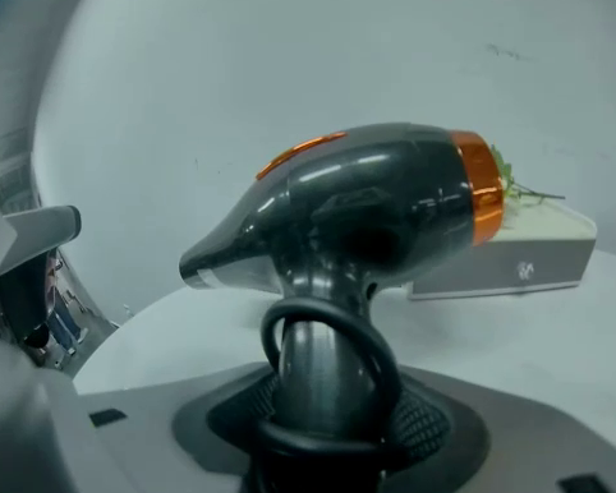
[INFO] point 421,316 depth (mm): 154
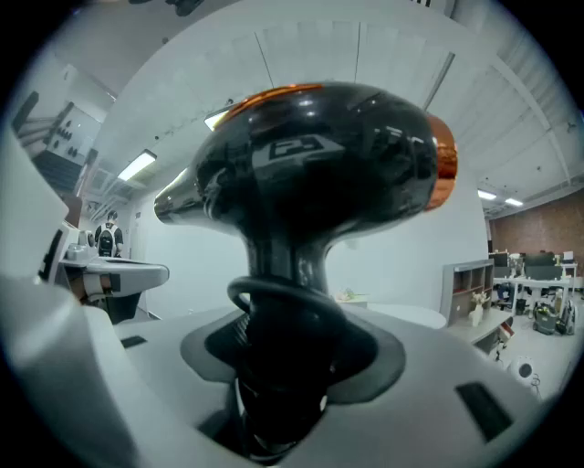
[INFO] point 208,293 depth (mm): 1101
